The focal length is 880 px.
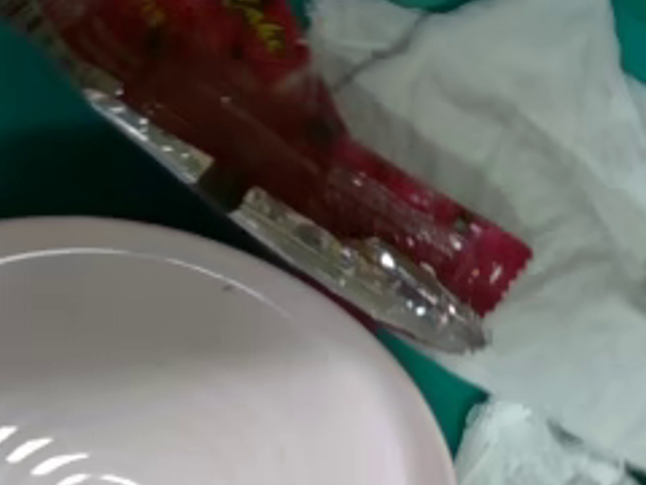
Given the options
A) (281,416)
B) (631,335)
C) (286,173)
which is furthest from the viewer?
(281,416)

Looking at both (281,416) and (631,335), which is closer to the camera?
(631,335)

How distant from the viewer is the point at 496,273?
192 mm

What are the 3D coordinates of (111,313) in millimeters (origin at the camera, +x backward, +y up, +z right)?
(-207, -17, -50)

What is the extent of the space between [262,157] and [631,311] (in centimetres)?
9.0

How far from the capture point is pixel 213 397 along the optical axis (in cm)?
22.1

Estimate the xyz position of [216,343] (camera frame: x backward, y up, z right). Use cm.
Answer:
(-21.3, -2.4, -2.6)

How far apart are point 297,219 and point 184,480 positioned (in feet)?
0.314

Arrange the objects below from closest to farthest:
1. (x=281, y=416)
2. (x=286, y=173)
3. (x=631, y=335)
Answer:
(x=286, y=173) < (x=631, y=335) < (x=281, y=416)

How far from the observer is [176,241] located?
19.6 centimetres

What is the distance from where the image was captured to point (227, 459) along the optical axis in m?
0.229

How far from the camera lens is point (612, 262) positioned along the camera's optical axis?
0.199 meters

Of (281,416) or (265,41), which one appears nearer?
(265,41)

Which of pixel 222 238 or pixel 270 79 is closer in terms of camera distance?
pixel 270 79

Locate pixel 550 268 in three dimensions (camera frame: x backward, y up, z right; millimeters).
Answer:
(-197, -6, 51)

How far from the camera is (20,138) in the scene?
7.87 inches

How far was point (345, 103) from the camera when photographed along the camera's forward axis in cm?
19.2

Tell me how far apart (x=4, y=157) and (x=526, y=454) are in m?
0.151

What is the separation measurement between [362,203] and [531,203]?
42 millimetres

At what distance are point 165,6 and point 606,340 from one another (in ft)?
0.397

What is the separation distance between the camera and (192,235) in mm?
198

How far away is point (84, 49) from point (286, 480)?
0.124 meters

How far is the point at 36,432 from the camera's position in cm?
22.1
